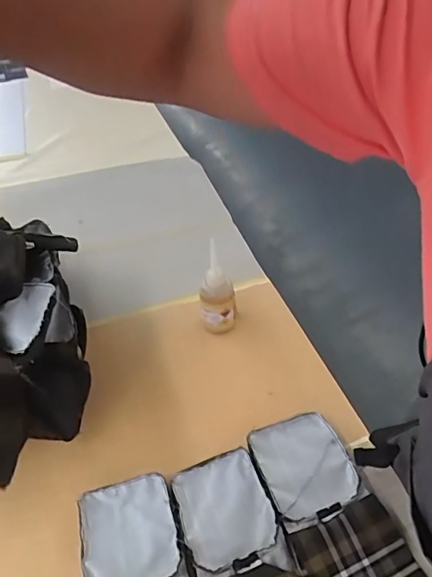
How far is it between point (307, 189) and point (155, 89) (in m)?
2.196

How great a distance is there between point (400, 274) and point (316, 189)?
72.7 centimetres

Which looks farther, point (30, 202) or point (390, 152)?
point (30, 202)

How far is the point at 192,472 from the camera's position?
60.5cm

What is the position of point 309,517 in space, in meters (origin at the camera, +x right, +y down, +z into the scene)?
(0.112, 0.275, 0.554)

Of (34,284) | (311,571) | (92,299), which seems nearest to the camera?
(311,571)

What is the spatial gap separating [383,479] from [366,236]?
5.403 ft

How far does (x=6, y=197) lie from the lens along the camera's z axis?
1.162m

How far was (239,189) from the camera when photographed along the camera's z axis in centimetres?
245.1

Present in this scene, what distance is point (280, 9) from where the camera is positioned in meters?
0.284

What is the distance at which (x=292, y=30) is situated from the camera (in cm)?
28.3

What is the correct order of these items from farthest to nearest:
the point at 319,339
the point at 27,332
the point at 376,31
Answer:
the point at 319,339 > the point at 27,332 > the point at 376,31

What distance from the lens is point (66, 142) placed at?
1.453 metres

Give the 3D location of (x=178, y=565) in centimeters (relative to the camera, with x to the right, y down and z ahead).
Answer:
(-4.2, 31.0, 51.7)

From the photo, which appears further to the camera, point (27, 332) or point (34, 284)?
point (34, 284)

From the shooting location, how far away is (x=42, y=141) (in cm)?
137.6

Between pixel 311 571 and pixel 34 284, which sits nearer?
pixel 311 571

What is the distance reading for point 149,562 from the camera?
0.532 m

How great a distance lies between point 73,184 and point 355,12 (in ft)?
3.613

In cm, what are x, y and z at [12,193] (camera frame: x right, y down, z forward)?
(-51.5, -24.0, 117.0)

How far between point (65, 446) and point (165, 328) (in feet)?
0.871

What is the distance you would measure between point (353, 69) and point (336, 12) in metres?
0.032

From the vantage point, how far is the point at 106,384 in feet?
2.443
